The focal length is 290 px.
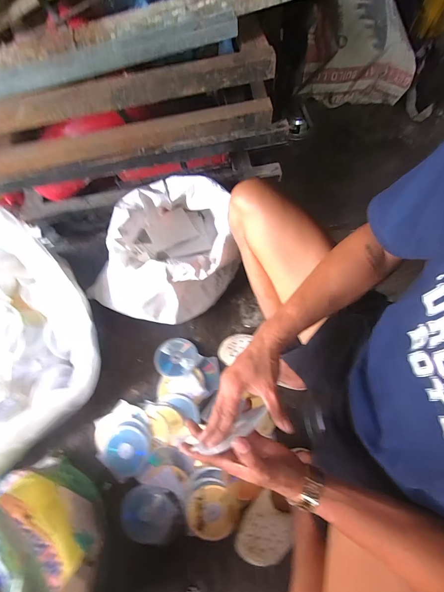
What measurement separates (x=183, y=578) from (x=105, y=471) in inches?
11.64

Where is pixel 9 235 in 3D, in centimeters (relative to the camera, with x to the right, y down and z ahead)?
(-49.3, -13.6, 66.0)

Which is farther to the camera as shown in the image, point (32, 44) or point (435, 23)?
point (435, 23)

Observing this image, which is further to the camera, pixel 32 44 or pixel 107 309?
pixel 107 309

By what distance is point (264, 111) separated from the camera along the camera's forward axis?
67.2 cm

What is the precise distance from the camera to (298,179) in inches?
42.58

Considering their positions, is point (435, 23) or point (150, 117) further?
point (435, 23)

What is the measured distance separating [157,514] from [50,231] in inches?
33.53

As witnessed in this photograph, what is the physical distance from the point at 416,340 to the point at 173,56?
662 millimetres

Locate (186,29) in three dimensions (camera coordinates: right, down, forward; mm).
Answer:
(-70, -504, 574)

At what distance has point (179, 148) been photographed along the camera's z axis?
27.32 inches

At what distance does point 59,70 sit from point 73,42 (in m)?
0.059

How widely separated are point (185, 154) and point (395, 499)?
0.762 metres

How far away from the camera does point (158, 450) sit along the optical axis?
706mm

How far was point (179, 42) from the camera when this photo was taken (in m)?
0.580

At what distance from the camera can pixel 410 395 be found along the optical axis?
345mm

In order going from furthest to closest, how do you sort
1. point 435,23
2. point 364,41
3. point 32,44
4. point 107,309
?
point 435,23
point 364,41
point 107,309
point 32,44

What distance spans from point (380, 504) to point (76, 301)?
2.119 feet

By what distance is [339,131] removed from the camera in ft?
3.815

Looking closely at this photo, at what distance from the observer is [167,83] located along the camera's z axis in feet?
1.897

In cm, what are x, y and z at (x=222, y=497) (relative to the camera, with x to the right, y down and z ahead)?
(0.1, 47.7, 64.8)

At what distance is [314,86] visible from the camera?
1090mm

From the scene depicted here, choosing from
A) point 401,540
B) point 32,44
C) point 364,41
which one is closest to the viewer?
point 401,540
